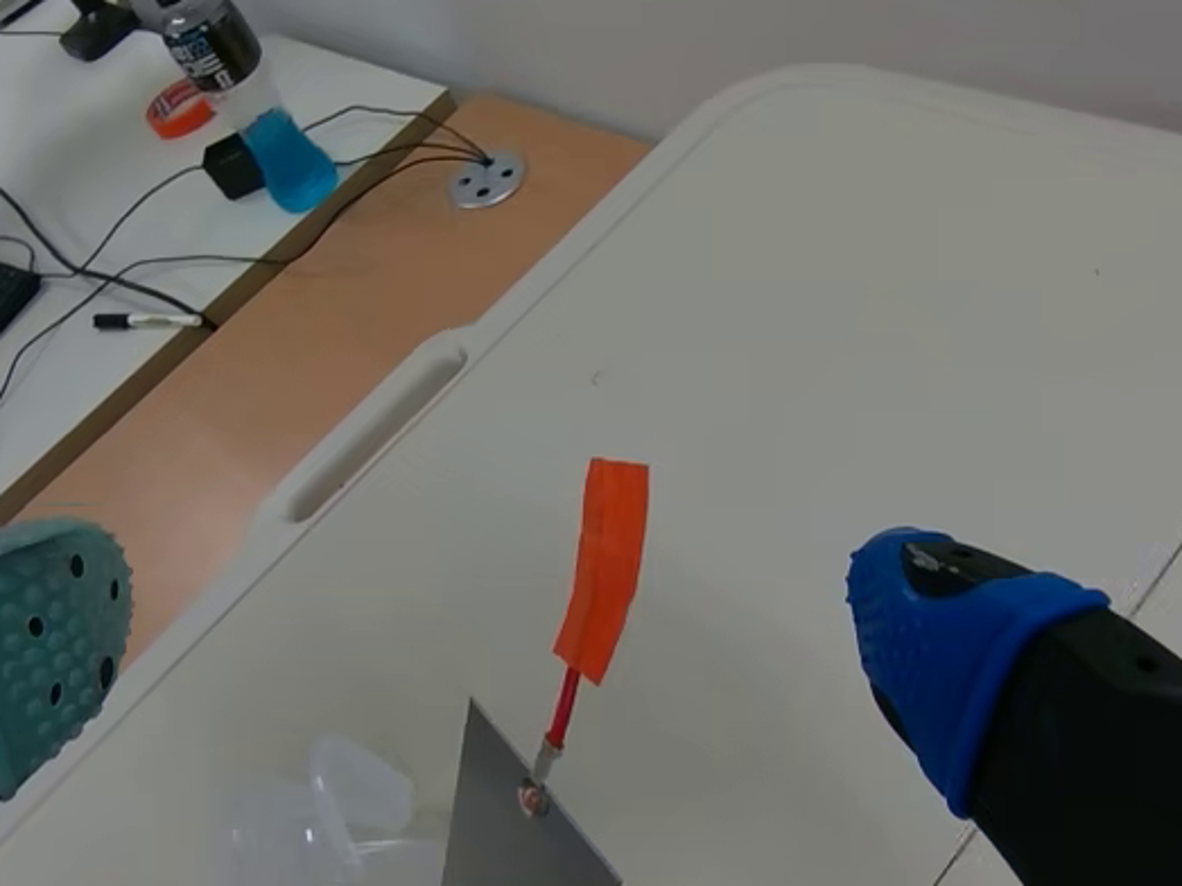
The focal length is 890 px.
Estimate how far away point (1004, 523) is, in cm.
27.6
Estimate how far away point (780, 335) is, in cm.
34.0
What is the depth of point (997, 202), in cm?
33.9
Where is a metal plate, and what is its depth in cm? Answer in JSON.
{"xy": [480, 186], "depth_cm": 81.7}
